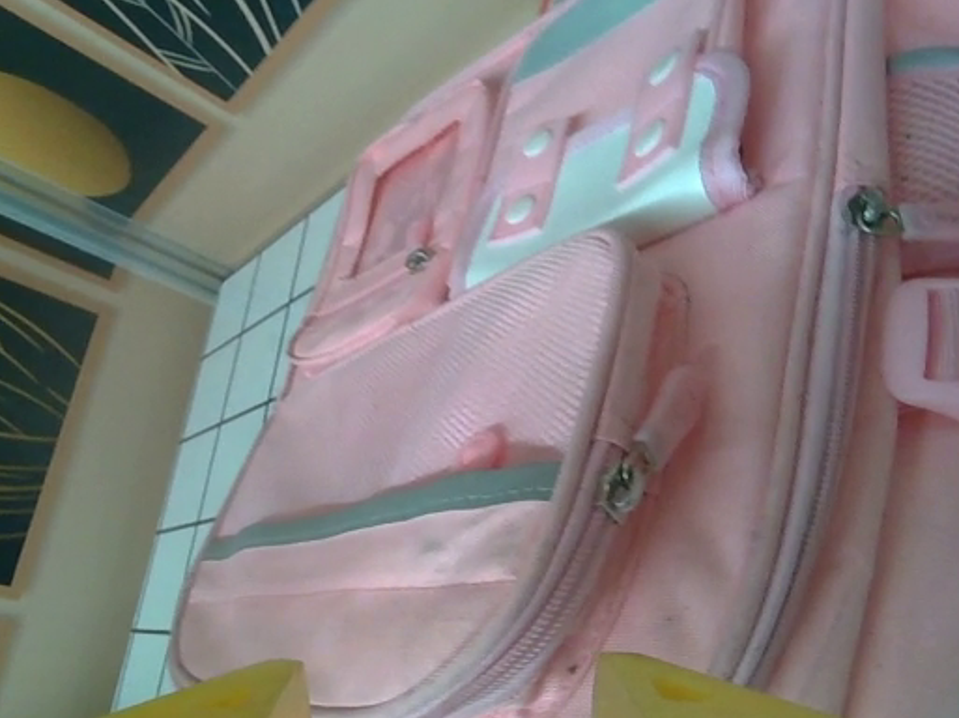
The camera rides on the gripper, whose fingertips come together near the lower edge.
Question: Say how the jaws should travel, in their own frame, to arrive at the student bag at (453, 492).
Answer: right: 0.002 metres; down: 0.022 metres; forward: 0.084 metres

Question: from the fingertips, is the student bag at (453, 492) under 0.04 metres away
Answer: no

